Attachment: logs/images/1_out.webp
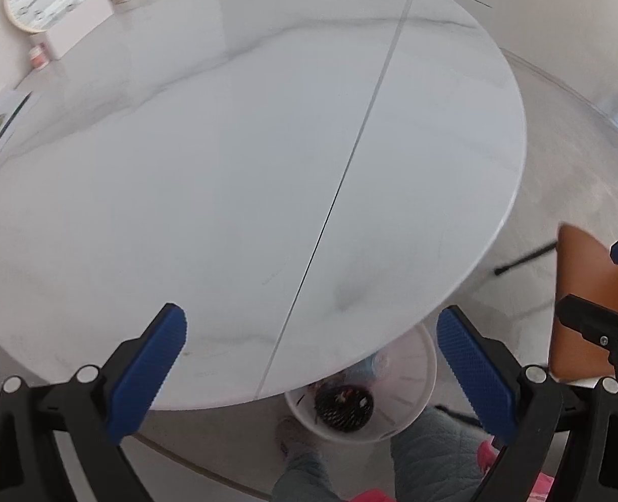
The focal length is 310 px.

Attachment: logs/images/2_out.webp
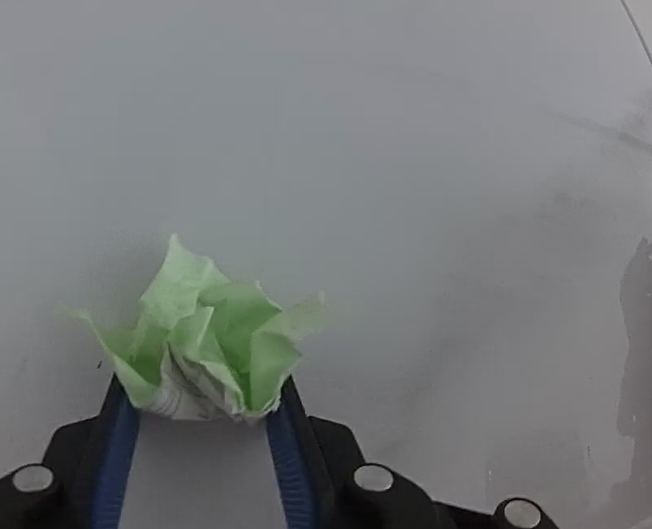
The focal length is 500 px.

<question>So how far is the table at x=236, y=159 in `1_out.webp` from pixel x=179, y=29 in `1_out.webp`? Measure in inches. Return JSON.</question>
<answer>{"estimate_in": 14.1}</answer>
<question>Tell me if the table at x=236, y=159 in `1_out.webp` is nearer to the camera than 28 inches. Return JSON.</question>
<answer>{"estimate": true}</answer>
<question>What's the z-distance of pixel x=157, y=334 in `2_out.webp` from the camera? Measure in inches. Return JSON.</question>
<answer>{"estimate_in": 4.4}</answer>
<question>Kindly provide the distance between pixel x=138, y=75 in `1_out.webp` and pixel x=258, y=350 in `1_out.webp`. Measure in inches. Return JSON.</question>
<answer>{"estimate_in": 17.2}</answer>
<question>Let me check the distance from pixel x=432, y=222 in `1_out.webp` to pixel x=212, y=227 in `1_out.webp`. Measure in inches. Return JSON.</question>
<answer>{"estimate_in": 8.7}</answer>
